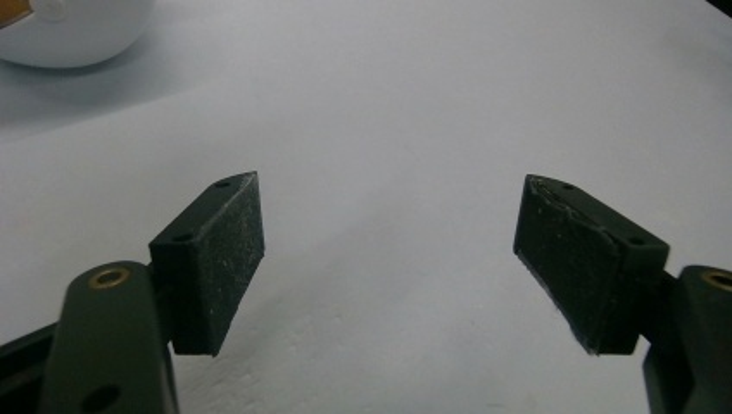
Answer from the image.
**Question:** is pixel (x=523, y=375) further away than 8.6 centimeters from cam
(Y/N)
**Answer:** Y

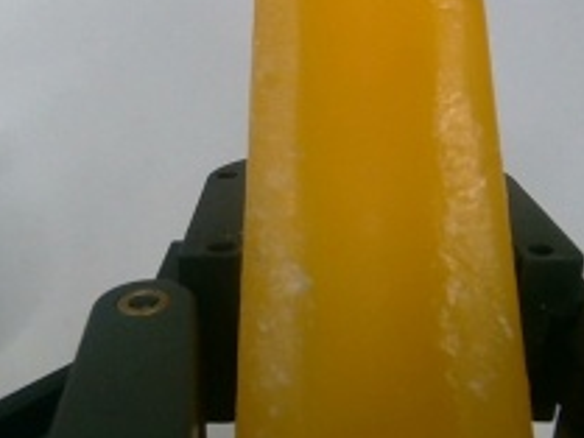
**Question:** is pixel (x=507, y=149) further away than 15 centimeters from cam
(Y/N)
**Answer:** Y

